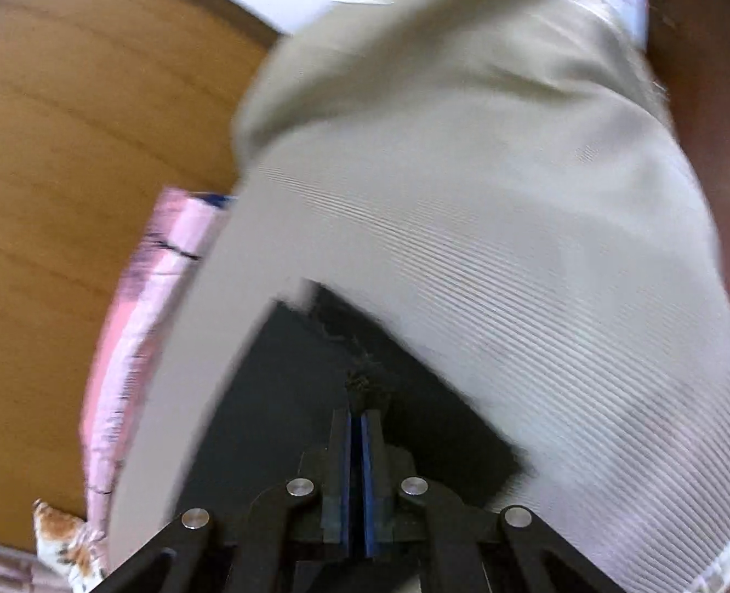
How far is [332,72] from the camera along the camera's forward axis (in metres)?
0.378

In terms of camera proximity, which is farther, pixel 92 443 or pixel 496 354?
pixel 92 443

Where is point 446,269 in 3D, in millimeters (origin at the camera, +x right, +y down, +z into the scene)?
(45, -15, 183)

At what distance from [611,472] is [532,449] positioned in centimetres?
3.7

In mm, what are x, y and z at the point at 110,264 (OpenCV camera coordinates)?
(-491, -76, 520)

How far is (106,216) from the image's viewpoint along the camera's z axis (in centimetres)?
47.7

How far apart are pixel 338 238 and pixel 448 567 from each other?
0.235 metres

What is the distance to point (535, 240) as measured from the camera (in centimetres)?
15.4

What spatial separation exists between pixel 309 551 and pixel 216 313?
34.9 centimetres

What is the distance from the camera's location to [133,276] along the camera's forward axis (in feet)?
1.496

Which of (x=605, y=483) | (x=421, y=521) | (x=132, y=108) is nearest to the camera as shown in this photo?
(x=421, y=521)

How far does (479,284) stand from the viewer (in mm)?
166

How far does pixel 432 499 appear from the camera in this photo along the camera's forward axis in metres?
0.067

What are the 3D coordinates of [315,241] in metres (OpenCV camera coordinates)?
(-0.041, -0.046, 0.279)

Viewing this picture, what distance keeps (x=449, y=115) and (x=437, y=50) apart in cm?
12.2

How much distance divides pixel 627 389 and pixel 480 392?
0.225 ft

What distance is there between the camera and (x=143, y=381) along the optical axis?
1.562 feet

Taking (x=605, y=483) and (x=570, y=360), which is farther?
(x=570, y=360)

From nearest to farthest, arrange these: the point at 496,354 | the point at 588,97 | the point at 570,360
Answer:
the point at 570,360 < the point at 496,354 < the point at 588,97

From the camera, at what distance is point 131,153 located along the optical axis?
45.2 centimetres

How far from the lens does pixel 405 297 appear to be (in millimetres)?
194
